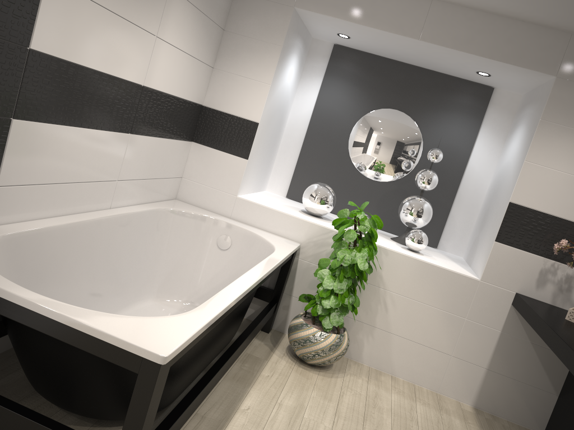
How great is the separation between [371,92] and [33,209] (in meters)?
2.86

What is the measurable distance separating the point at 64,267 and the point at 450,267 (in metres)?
2.44

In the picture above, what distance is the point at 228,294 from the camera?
2086 mm

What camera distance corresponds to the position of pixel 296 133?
4.38m

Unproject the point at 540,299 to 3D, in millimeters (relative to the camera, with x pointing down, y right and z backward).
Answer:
(661, 1665, -3261)

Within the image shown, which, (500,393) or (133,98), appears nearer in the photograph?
(133,98)

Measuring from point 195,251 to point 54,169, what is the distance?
4.57 feet

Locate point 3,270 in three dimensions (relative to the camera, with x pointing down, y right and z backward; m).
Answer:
(0.29, -1.14, -1.99)

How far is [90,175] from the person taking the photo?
258cm

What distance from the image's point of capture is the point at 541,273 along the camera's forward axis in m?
3.25

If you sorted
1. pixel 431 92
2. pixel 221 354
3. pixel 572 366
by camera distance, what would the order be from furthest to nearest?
pixel 431 92
pixel 221 354
pixel 572 366

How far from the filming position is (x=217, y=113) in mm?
3638

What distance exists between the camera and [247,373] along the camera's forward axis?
2.89m

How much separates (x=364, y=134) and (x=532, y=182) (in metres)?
1.43

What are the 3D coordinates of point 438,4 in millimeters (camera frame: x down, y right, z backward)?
(-1281, 1000, -3277)

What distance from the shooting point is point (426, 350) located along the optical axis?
3.43 metres

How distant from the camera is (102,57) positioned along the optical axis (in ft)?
7.72

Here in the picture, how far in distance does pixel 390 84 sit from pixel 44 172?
2882 millimetres

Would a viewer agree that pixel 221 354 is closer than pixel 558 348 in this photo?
No

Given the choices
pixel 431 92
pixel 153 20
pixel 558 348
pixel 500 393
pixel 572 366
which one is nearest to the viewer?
pixel 572 366

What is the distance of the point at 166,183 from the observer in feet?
11.5

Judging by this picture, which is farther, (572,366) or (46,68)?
(572,366)

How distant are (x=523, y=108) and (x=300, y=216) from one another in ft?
6.22
